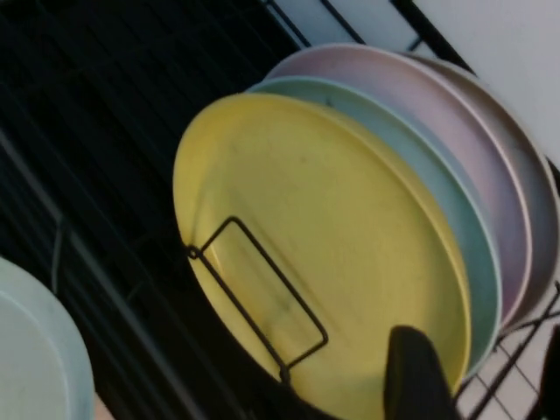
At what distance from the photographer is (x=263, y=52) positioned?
0.49 metres

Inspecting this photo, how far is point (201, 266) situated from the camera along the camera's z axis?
365 millimetres

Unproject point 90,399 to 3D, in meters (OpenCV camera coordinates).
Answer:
(-0.105, 0.105, 0.306)

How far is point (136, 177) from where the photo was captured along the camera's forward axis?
39.6 centimetres

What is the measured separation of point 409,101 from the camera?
0.847ft

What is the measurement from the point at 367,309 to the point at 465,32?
26.7 cm

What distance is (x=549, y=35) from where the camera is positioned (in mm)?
397

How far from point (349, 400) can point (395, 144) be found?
16.0 centimetres

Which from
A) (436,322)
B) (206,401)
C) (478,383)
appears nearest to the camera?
(436,322)

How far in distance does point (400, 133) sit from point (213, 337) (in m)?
0.20

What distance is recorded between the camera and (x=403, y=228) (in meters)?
0.26

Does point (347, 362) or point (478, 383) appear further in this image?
point (478, 383)

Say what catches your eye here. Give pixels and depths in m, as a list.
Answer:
- rack (87,104): 0.407 m
- yellow plate (324,244): 0.297 m

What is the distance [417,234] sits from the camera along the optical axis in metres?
0.25

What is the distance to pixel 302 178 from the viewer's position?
286 mm

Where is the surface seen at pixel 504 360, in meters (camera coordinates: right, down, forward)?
(0.210, 0.132, 0.486)

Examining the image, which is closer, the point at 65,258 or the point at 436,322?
the point at 436,322

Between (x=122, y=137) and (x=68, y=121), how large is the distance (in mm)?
39
